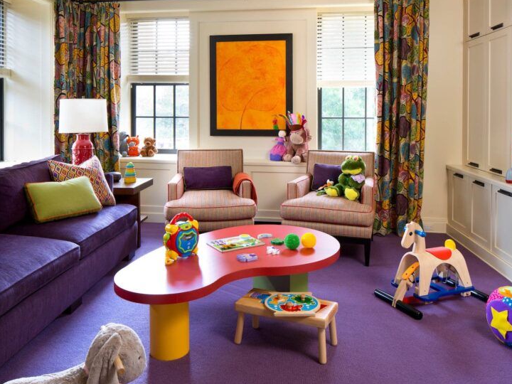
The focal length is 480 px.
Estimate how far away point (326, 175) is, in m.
4.648
